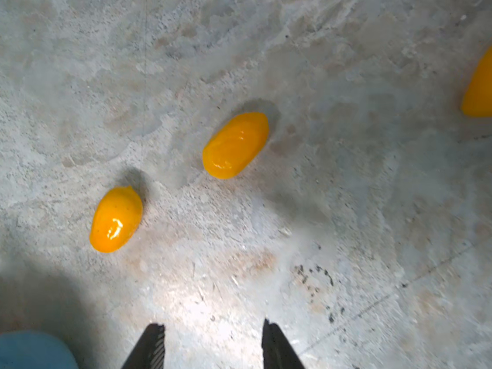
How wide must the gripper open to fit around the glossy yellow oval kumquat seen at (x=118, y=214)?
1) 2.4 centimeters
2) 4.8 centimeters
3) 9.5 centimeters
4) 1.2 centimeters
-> 1) 2.4 centimeters
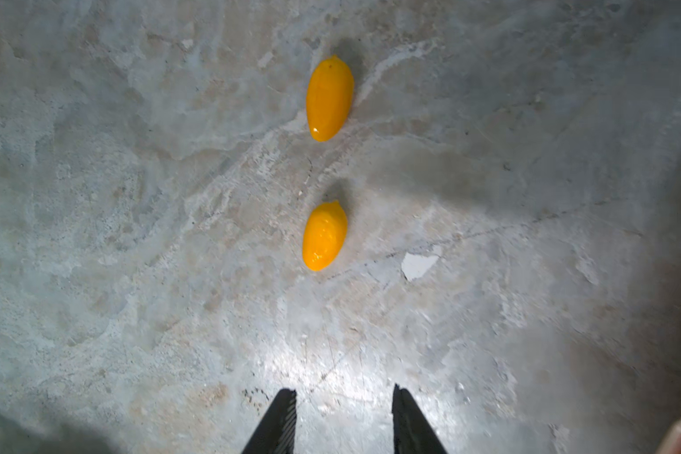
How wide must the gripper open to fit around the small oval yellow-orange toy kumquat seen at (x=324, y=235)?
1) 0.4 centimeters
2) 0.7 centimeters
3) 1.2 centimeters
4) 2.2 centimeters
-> 4) 2.2 centimeters
